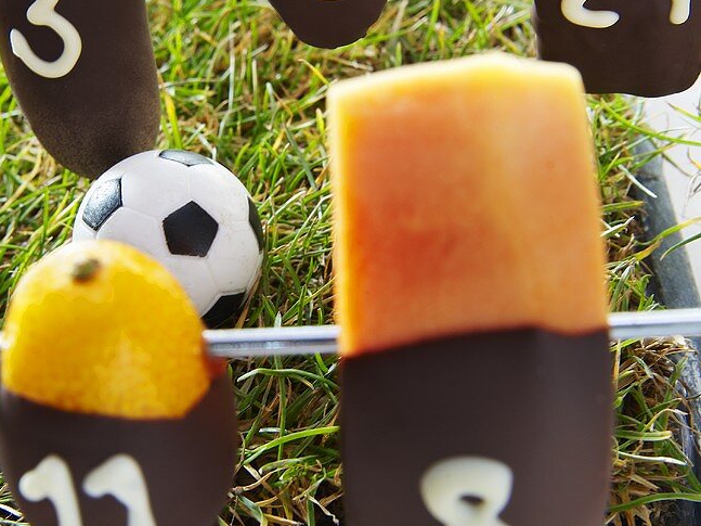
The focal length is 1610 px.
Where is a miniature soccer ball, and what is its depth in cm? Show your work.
Location: (181, 225)
Endpoints: (105, 172), (258, 277)
Size in the image = sqrt((258 - 105)^2 + (277 - 172)^2) = 186 px
Actual size ≈ 3.6 cm
Distance from the camera = focal length * actual size / size in the image = 1610 * 3.6 / 186 = 31.2 cm
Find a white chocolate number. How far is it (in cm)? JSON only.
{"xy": [466, 524], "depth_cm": 21.6}
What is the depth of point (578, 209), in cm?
21.0
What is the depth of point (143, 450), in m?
0.22
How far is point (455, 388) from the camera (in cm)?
21.1
